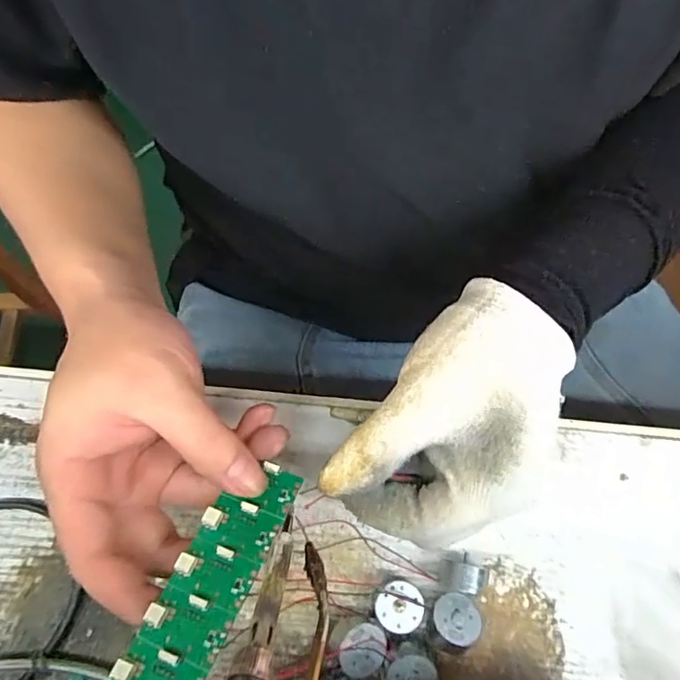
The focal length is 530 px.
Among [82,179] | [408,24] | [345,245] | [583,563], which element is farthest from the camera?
[345,245]

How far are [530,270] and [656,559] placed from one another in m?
0.171

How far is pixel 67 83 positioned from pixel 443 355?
283 mm

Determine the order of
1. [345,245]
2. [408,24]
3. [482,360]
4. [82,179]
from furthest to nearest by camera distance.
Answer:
1. [345,245]
2. [82,179]
3. [408,24]
4. [482,360]

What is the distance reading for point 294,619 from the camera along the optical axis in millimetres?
252

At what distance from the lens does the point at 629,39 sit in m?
0.239

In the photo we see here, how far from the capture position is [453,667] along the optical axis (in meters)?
0.242

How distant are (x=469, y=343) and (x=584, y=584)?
15.3cm

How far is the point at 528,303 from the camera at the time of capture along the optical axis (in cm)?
21.2

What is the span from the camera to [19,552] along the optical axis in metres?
0.267

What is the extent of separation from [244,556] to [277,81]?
21.7 centimetres

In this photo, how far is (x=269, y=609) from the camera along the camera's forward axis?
0.166 metres

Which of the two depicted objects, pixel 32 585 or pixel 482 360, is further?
pixel 32 585

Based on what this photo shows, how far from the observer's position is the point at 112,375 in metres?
0.215

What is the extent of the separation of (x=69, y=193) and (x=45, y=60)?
8.2 centimetres

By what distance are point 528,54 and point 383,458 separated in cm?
18.9

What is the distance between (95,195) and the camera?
0.992 ft

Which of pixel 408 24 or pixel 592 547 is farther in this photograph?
pixel 592 547

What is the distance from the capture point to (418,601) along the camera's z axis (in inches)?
9.60

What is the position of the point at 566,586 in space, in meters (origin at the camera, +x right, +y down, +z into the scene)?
(0.116, 0.127, 0.255)

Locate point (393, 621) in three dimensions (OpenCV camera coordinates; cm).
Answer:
(2.6, 13.5, 24.1)

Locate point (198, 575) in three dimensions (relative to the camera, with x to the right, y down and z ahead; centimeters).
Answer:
(-5.5, 9.3, 20.4)

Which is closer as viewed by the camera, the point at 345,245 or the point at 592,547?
the point at 592,547
